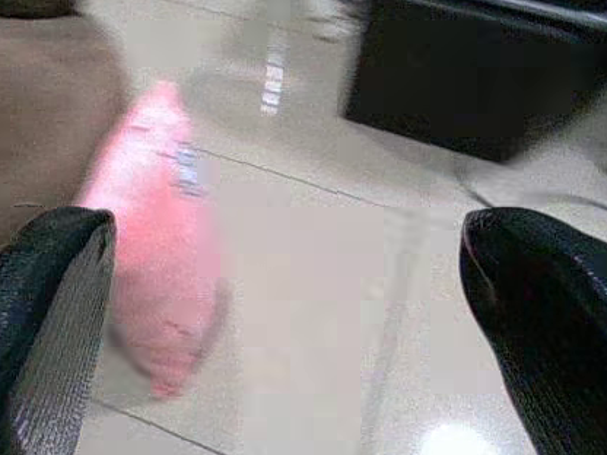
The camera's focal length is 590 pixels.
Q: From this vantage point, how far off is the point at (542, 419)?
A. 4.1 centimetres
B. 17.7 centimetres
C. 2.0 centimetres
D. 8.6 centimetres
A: D
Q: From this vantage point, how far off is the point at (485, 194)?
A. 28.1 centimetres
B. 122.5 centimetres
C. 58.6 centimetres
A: B
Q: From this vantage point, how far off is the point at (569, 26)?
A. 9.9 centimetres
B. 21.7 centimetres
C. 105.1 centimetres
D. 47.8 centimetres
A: C
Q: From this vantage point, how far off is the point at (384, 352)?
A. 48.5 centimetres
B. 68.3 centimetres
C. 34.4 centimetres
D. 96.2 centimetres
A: D
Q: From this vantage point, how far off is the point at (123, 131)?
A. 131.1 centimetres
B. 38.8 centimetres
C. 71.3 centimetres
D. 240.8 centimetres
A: C
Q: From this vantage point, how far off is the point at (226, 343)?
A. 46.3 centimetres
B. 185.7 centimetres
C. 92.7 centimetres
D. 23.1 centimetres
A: C
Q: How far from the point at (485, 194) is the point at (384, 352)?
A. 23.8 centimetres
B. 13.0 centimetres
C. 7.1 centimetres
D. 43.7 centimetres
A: D
